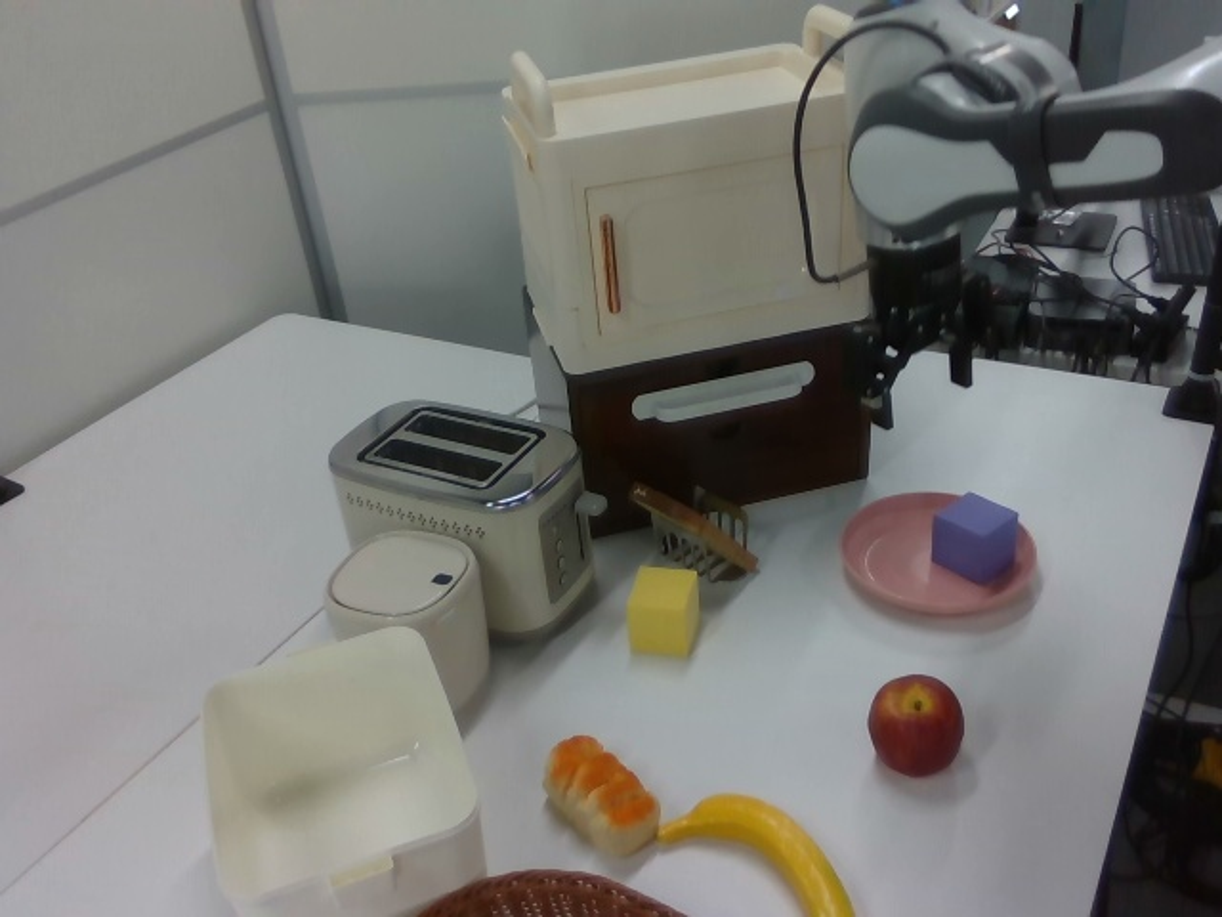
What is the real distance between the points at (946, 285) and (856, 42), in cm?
20.7
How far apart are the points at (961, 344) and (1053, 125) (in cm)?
36.0
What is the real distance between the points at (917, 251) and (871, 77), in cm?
14.7
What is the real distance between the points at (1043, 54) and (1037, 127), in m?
0.14
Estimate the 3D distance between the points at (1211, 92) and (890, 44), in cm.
26.1
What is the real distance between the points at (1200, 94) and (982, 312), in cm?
38.9
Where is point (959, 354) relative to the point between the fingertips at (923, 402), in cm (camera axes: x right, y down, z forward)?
3.1, -4.2, -0.4
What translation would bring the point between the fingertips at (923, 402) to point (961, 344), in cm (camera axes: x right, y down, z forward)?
3.1, -5.0, -1.0
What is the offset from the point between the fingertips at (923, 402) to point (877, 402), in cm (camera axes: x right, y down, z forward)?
-5.0, 0.2, -3.9
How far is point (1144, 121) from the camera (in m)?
0.65
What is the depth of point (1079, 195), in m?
0.69
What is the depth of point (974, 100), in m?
0.76
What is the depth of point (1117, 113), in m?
0.66
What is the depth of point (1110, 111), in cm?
65.9
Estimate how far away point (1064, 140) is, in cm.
68.1
